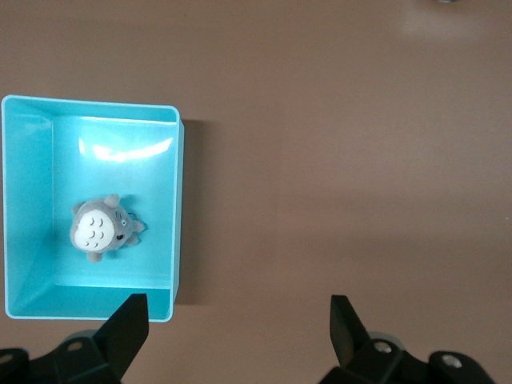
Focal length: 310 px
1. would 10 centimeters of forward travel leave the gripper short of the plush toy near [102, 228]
yep
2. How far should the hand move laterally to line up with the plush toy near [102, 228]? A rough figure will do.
Looks like 0.23 meters to the left.
